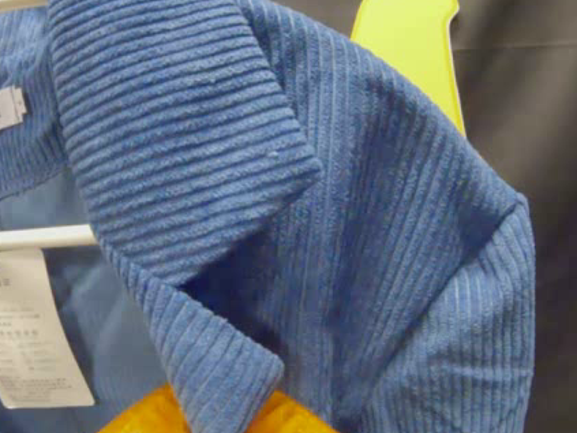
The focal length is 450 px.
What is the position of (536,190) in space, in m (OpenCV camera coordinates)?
(0.341, -0.036, 0.524)

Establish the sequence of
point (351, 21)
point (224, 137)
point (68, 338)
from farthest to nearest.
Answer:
point (351, 21)
point (68, 338)
point (224, 137)

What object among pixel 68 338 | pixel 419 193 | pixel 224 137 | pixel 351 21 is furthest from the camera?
pixel 351 21

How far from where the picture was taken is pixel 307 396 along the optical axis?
137 millimetres

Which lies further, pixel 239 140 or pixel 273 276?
pixel 273 276

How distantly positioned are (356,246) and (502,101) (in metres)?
0.497

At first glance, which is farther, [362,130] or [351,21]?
[351,21]

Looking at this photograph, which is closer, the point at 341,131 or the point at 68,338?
the point at 341,131

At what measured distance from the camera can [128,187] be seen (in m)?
0.097

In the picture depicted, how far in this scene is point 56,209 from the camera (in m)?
0.142

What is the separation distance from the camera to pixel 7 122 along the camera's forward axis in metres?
0.132

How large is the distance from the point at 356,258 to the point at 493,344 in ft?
0.180

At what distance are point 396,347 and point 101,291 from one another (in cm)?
10.8

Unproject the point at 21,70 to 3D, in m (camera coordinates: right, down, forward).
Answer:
(-0.095, -0.061, 0.128)

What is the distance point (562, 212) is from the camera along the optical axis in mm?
527

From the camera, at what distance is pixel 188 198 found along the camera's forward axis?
99 millimetres

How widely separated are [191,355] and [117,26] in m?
0.094

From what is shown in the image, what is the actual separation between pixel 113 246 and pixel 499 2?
1.970 ft

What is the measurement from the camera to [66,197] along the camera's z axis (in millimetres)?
141

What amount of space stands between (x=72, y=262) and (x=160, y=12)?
0.107 meters

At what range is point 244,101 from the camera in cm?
10.1

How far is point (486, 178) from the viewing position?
0.119 m

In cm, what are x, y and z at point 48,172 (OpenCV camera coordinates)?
(-8.6, -1.8, 13.9)
